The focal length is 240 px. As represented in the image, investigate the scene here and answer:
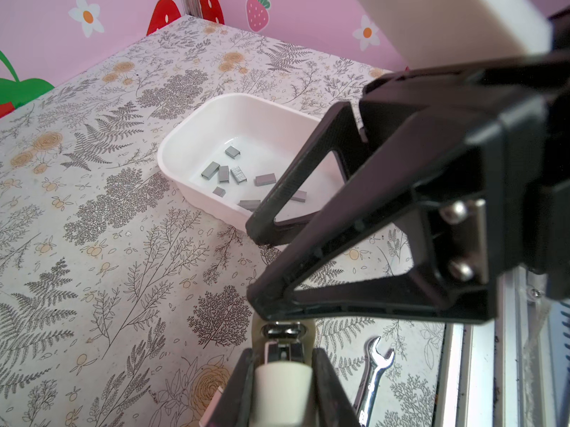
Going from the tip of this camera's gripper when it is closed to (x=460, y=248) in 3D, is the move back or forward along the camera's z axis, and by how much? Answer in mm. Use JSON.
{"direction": "back", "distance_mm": 20}

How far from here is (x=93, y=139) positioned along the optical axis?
1.251ft

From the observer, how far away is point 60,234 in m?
0.290

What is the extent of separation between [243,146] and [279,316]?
0.322 m

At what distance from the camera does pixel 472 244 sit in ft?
0.216

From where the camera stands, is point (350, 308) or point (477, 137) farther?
point (350, 308)

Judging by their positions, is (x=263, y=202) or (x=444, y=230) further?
(x=263, y=202)

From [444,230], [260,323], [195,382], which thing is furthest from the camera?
[195,382]

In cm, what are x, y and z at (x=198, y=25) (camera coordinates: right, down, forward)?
(-21.4, -43.7, 61.3)

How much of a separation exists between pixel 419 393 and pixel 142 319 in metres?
0.275

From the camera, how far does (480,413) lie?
20.6 cm

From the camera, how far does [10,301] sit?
0.246 meters

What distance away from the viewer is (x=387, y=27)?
0.096 m

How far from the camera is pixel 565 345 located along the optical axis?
23.4 cm

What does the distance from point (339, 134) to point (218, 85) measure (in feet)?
1.410

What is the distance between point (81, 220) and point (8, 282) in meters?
0.088

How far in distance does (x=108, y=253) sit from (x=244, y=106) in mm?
247

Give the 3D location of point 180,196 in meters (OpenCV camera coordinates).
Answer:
(-0.142, -0.021, 0.325)

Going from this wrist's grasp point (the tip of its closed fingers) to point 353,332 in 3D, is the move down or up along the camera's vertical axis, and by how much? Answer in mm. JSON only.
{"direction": "down", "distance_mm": 58}

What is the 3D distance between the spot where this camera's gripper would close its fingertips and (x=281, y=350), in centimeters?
1.1

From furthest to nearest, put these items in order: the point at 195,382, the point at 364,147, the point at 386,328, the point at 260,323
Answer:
the point at 386,328
the point at 195,382
the point at 364,147
the point at 260,323

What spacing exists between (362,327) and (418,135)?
8.84 inches

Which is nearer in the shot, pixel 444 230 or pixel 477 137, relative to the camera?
pixel 477 137

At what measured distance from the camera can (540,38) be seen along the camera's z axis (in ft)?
0.206

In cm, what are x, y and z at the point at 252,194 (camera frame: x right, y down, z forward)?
(-4.5, -2.4, 32.6)

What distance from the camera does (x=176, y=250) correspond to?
282 mm

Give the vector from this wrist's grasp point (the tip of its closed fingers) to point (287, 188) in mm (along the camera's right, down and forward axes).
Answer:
(2, -66, 33)
